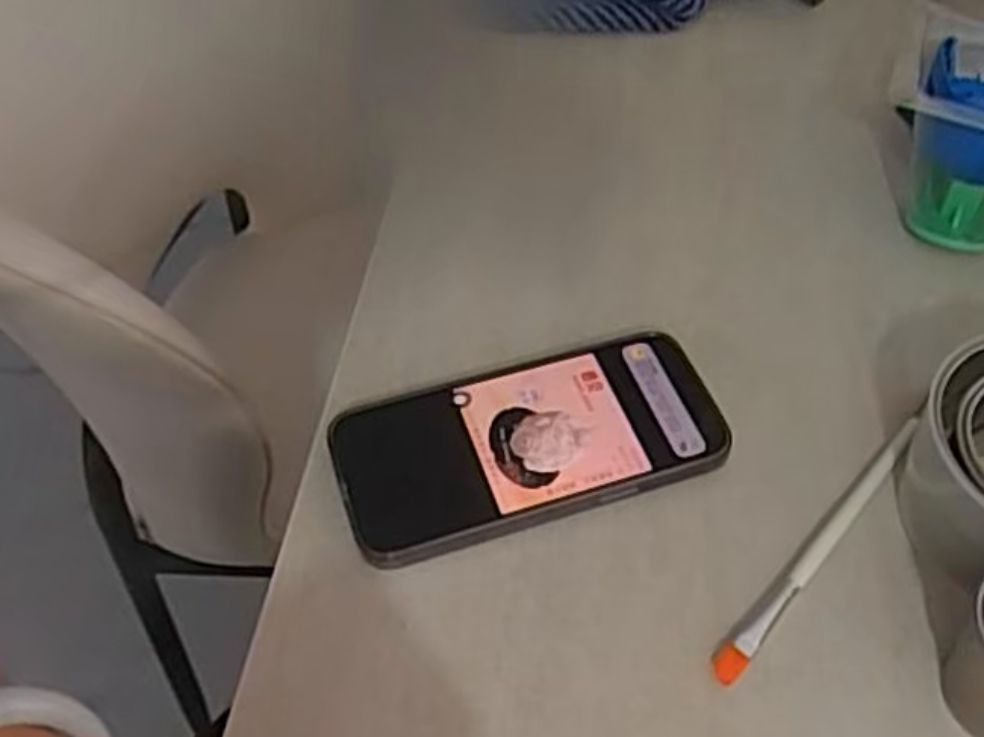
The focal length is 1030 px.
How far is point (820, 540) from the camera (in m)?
0.419
